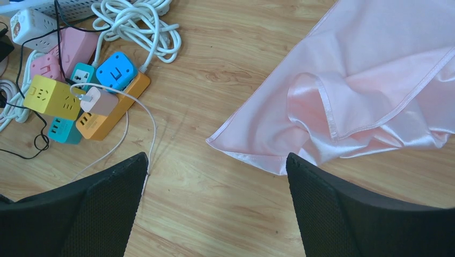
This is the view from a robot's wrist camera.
Q: If the gripper's lateral error is its position minus the teal plug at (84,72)'s, with rightward positive in the camera view, is that error positive or negative?
A: Positive.
Q: Would packing the orange power strip away shrink the tally of items right of the gripper in the camera's view?
A: No.
Q: Reading the image line by line, starting at the top like a page of text, which of the teal plug or the orange power strip comes later?
A: The orange power strip.
